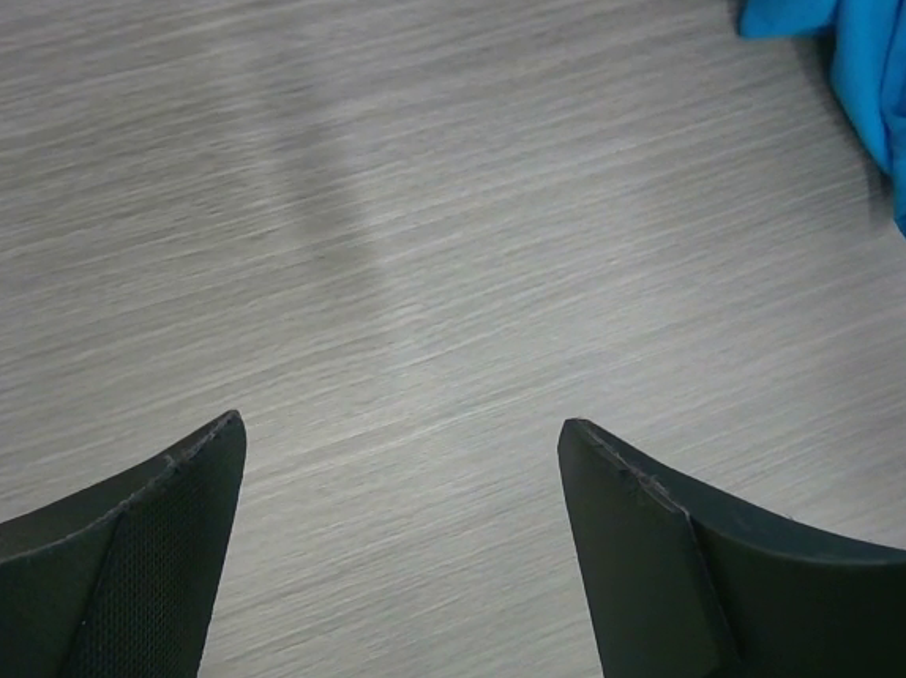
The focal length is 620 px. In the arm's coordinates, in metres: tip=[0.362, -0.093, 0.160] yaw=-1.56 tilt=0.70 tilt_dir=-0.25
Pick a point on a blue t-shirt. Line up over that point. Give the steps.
Blue t-shirt: at (873, 10)
Spot straight below the gripper: (343, 330)
Gap right in the picture ~ 0.229 m
Gap up in the picture ~ 0.141 m
Picture right, in the arm's axes = (cos(yaw), sin(yaw)) = (cos(-1.56), sin(-1.56)) = (0.011, -1.000)
Picture up, in the arm's axes = (-sin(yaw), cos(yaw)) = (1.000, 0.011)
Move = gap right * picture right + gap up * picture up = 0.229 * (0.011, -1.000) + 0.141 * (1.000, 0.011) = (0.144, -0.227) m
Target = tip + move = (0.362, -0.093) + (0.144, -0.227) = (0.506, -0.320) m
Distance to move = sqrt(0.144**2 + (-0.227)**2) = 0.269 m
Lined up before moving (within 0.02 m)? 0.269 >= 0.02, so no
